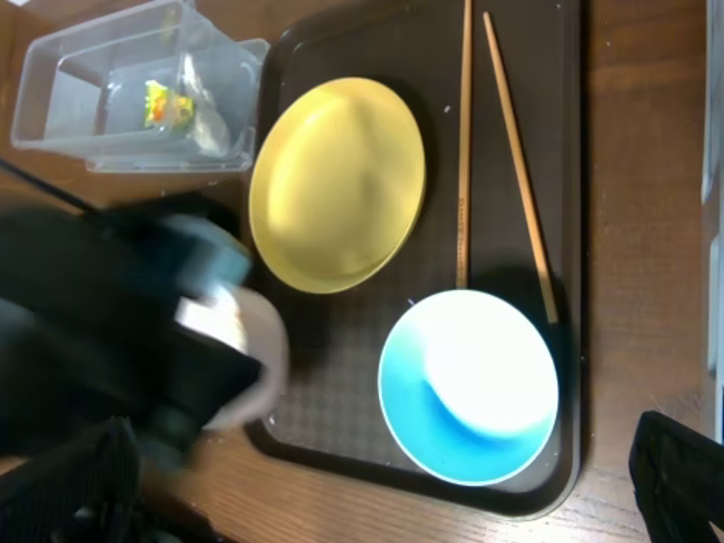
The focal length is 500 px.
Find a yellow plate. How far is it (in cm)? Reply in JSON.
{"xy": [336, 195], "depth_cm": 44.1}
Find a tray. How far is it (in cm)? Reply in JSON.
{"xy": [387, 40], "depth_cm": 42.8}
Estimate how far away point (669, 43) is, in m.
0.312
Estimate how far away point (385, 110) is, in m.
0.413
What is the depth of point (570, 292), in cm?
32.5
